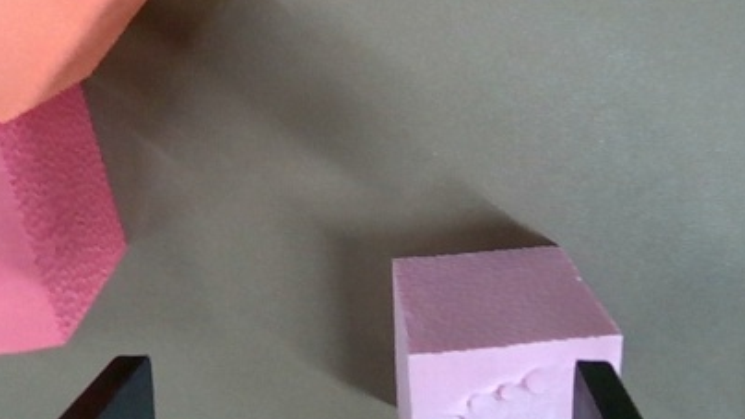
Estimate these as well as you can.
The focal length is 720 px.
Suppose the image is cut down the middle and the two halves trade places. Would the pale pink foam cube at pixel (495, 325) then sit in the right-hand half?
No
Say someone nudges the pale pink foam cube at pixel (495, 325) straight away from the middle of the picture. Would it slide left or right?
Right
